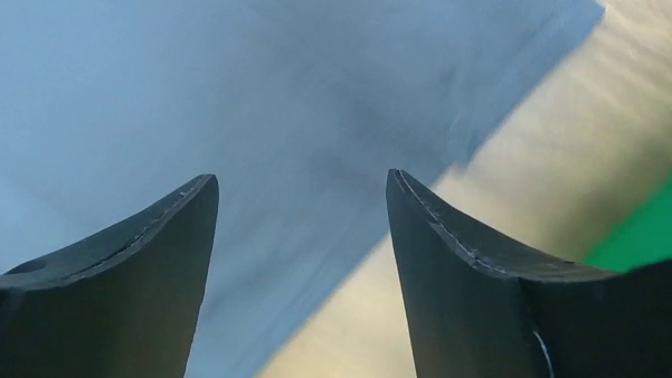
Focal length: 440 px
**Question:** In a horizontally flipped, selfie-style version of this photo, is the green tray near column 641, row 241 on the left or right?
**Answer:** left

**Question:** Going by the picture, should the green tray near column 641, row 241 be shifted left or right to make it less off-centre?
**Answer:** left

